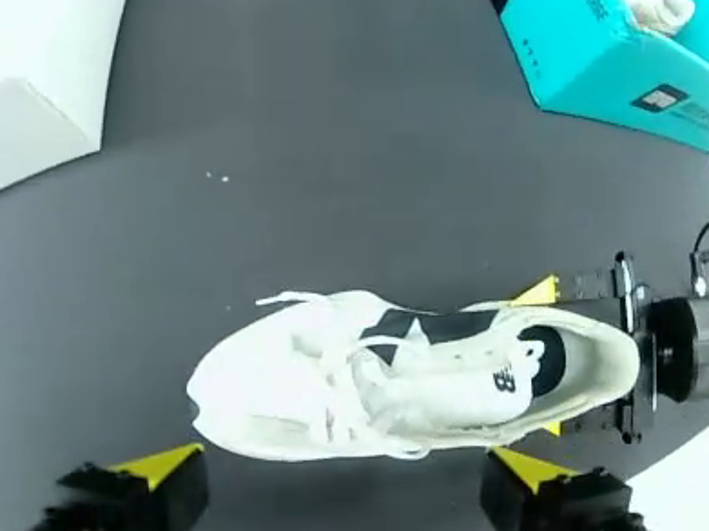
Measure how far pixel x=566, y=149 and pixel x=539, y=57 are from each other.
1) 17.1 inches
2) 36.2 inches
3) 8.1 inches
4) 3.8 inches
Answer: 4) 3.8 inches
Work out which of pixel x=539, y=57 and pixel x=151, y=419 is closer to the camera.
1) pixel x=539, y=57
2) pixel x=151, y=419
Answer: 2) pixel x=151, y=419
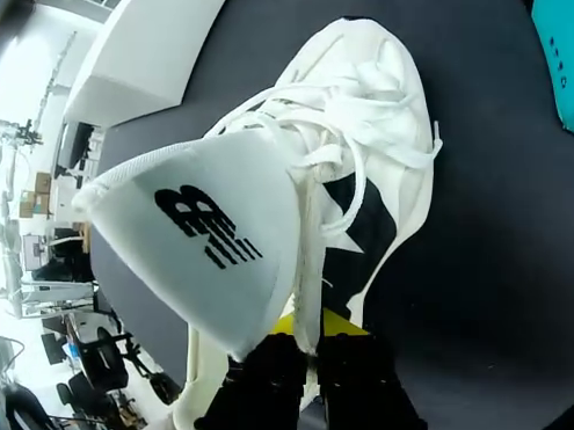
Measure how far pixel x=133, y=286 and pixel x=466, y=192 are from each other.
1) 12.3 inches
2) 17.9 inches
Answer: 2) 17.9 inches
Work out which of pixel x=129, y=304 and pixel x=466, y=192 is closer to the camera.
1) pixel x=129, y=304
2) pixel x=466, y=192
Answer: 2) pixel x=466, y=192
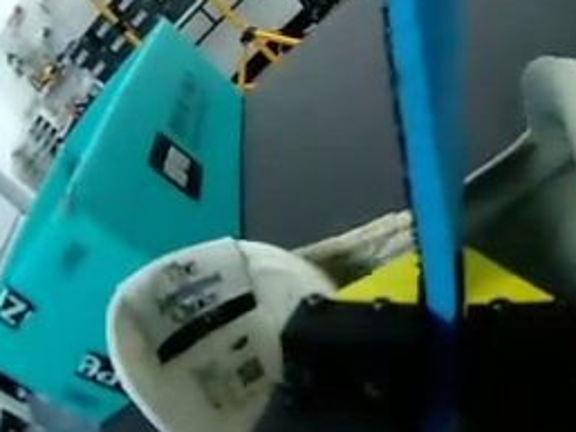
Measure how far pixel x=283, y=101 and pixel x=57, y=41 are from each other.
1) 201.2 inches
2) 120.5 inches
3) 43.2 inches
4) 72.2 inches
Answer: 2) 120.5 inches
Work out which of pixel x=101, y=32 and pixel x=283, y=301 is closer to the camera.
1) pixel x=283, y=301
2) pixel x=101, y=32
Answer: 1) pixel x=283, y=301
